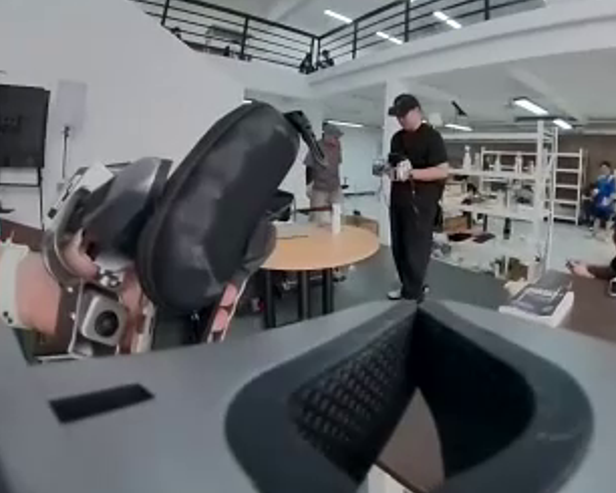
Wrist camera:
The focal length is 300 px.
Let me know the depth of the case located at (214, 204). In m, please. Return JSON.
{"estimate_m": 0.2}
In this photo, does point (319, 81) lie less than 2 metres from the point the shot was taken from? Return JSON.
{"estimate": false}
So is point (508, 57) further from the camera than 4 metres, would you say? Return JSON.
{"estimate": false}
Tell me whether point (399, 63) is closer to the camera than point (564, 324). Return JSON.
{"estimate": false}
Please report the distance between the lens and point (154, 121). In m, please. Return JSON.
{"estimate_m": 3.3}
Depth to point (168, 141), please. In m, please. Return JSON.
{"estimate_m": 3.5}
